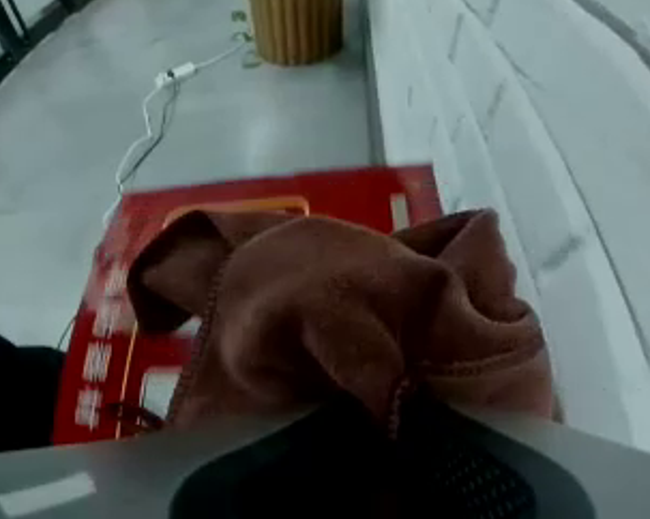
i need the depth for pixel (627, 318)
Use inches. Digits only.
3.4
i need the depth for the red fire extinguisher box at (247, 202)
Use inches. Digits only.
6.5
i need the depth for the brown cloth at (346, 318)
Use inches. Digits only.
3.9
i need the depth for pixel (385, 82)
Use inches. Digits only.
28.5
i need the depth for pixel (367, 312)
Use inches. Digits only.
3.9
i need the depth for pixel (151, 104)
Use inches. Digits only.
46.9
